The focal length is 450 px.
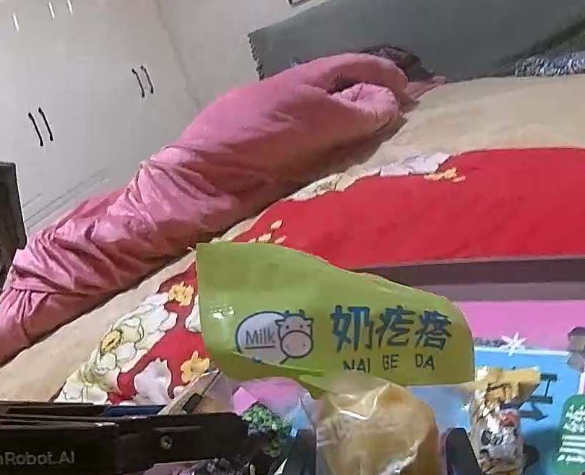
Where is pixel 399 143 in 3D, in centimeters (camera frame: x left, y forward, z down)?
(-22.2, 92.5, -20.8)

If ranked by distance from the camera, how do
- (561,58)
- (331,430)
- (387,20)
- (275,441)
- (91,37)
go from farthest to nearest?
1. (91,37)
2. (387,20)
3. (561,58)
4. (275,441)
5. (331,430)

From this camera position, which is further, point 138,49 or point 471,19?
point 138,49

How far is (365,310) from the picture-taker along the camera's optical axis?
0.347ft

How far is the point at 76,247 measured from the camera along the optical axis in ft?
2.529

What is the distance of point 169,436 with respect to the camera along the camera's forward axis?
0.483 ft

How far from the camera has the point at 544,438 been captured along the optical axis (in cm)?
16.6

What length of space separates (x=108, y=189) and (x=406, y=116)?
1.912 meters

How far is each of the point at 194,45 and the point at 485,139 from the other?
8.735ft

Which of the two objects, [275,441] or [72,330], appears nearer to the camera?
[275,441]

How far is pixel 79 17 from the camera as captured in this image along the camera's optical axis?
240.7 centimetres

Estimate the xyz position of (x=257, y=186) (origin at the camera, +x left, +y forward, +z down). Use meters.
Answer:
(0.070, 0.865, -0.100)

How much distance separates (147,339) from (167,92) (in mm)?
2808

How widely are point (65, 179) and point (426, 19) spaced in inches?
81.11

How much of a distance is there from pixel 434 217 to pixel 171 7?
310.1cm

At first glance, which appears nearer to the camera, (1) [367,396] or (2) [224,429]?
(1) [367,396]

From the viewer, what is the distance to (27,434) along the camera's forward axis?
0.326ft

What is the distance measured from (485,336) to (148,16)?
3281 mm

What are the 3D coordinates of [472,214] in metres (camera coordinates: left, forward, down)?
(-0.181, 0.427, -0.027)

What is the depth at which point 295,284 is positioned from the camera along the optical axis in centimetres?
10.7

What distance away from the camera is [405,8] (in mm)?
1927

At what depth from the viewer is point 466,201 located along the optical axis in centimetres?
46.4

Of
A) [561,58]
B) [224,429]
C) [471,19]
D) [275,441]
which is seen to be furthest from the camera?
[471,19]
